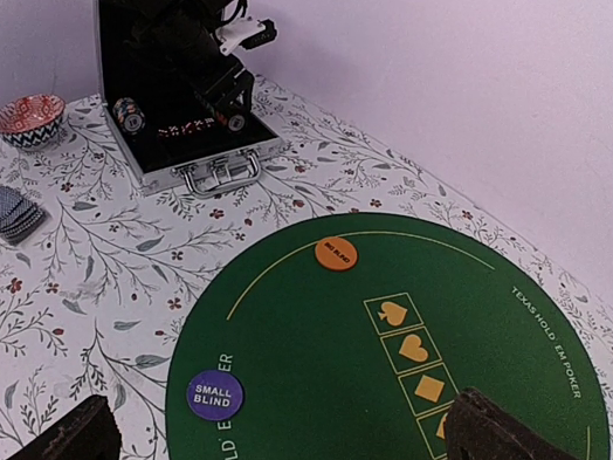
Suppose the orange BIG BLIND button located at (336, 253) and the purple button located at (213, 392) swapped spots. In the image, which side of the orange BIG BLIND button located at (336, 253) would the purple button located at (213, 392) then be on: left or right?
right
Looking at a see-through print of this image from the printed side, is the orange BIG BLIND button located at (336, 253) to the left or right of the purple button located at (213, 392)?
right
